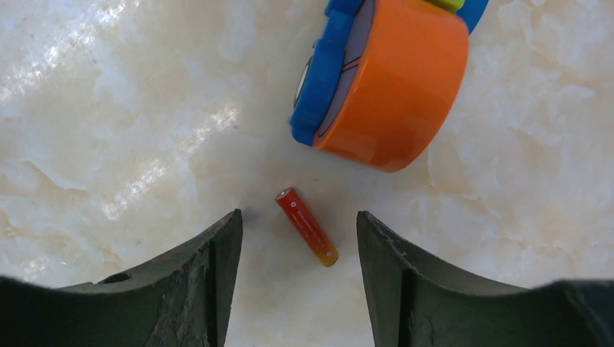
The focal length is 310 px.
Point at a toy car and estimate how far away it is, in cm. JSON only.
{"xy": [384, 71], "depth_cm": 9.2}
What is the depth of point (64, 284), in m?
0.150
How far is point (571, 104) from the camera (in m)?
0.162
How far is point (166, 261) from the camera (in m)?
0.088
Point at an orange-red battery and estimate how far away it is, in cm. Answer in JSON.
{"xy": [288, 200], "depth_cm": 14.8}
